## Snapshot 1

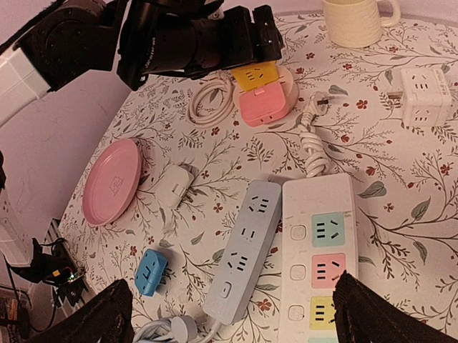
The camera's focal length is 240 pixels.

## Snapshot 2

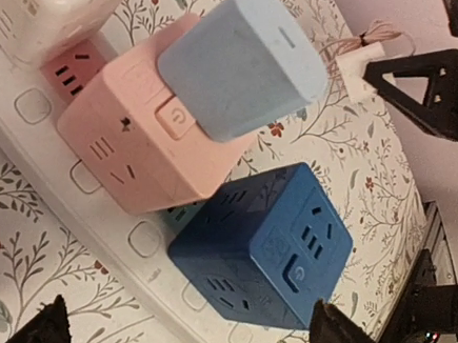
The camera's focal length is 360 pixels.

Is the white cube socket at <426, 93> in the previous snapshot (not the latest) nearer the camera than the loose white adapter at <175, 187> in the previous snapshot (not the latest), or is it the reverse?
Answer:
the white cube socket
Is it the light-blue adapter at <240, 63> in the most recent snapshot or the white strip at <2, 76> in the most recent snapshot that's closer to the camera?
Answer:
the light-blue adapter
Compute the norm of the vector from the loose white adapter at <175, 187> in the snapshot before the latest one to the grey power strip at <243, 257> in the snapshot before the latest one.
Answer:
approx. 0.163 m
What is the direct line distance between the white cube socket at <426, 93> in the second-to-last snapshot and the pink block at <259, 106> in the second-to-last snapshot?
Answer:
approx. 0.214 m
